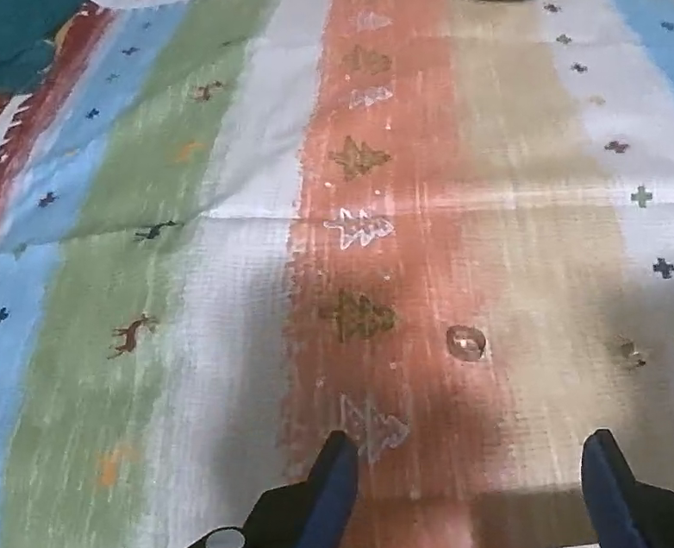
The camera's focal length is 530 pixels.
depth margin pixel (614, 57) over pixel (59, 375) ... 0.126 m
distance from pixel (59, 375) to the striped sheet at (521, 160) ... 0.341 m
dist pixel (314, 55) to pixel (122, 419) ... 0.345 m
